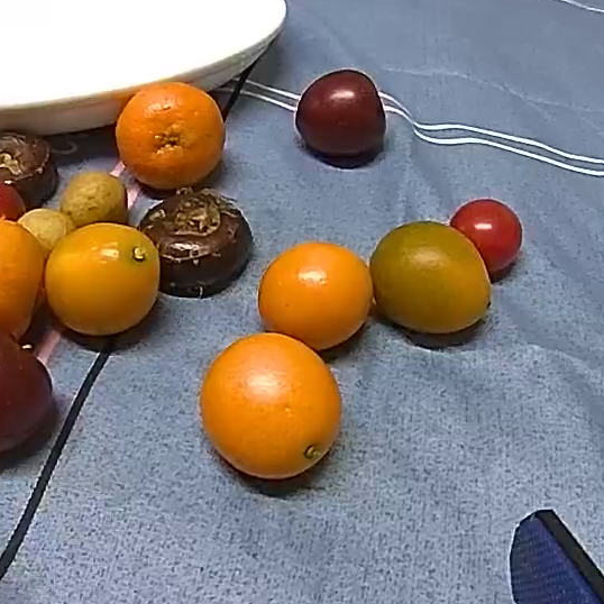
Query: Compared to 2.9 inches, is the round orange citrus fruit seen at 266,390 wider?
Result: nope
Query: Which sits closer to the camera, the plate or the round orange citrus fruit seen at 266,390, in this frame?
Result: the round orange citrus fruit
